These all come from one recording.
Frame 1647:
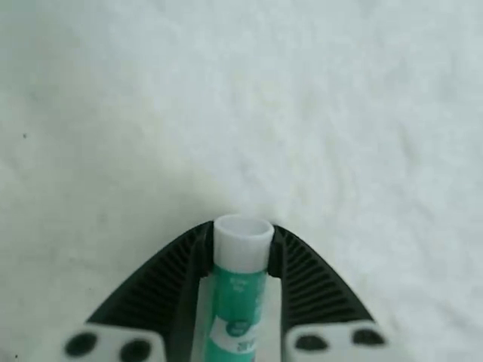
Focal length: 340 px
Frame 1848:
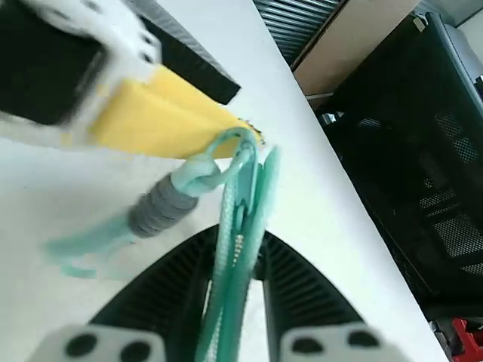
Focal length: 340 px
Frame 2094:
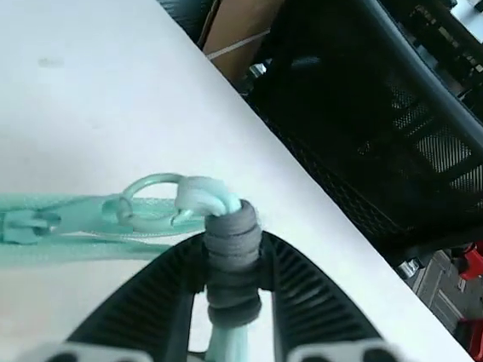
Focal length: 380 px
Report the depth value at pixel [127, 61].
0.482 meters
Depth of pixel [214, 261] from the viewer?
0.122 meters
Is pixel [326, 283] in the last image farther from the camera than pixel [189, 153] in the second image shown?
No
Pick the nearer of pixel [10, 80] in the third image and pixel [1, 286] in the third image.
Pixel [1, 286] in the third image
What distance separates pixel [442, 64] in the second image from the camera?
0.594 meters
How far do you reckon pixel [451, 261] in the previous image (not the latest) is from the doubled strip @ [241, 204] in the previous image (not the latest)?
0.670 meters
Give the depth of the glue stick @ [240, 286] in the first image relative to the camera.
0.120 meters
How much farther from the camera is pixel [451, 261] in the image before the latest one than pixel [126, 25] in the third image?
0.136 meters
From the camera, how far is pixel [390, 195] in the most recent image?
0.663 meters
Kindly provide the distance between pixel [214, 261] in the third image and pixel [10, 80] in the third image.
0.373 meters
